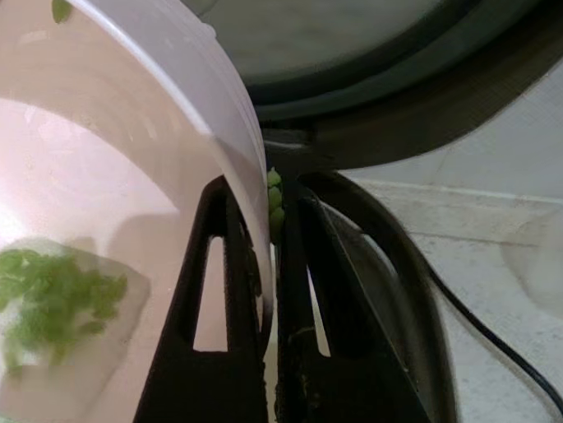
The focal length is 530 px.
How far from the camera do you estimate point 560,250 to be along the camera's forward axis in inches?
17.66

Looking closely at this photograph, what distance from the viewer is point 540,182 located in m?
0.409

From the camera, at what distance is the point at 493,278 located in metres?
0.453

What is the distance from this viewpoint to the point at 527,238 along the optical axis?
17.54 inches

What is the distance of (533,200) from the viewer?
42.2 cm

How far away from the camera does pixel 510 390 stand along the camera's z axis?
390mm

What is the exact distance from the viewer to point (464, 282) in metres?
0.445

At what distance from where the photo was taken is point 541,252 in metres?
0.451

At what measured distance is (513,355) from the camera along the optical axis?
1.320 ft
